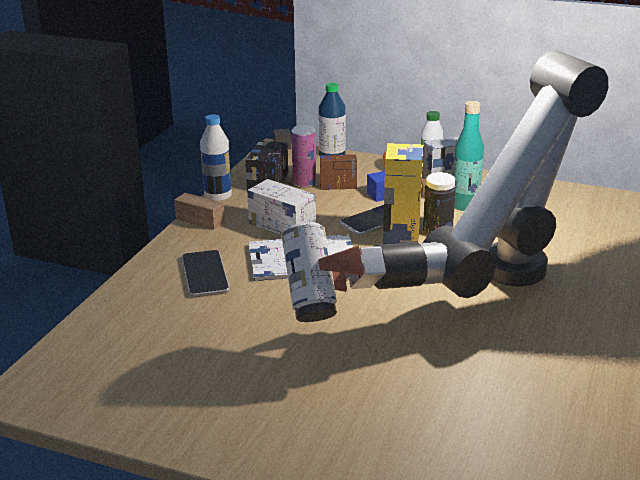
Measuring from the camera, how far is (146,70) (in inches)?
166.37

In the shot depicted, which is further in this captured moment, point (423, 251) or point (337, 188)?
point (337, 188)

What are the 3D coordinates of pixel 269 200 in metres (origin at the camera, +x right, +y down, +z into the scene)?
(-0.101, -0.079, 1.871)

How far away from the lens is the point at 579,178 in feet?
7.642

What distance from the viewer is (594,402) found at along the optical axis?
141.8 centimetres

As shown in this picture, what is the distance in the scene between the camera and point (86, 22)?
12.256ft

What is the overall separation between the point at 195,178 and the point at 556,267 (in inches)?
96.80

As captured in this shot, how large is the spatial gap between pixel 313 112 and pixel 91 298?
1.023 m

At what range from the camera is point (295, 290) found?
4.871 feet

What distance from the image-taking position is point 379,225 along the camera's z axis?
75.13 inches

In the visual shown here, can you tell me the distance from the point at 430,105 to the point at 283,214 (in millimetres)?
697

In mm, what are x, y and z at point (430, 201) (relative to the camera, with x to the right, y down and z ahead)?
(219, -76, 1844)

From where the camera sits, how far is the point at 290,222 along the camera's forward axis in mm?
1860

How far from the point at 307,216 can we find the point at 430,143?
370mm

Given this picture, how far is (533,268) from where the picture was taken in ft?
5.576

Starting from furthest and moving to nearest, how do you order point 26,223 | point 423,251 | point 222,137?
point 26,223 > point 222,137 > point 423,251

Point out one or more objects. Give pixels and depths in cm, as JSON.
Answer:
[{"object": "jar", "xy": [308, 273], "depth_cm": 148.1}]

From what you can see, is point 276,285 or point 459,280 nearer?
point 459,280
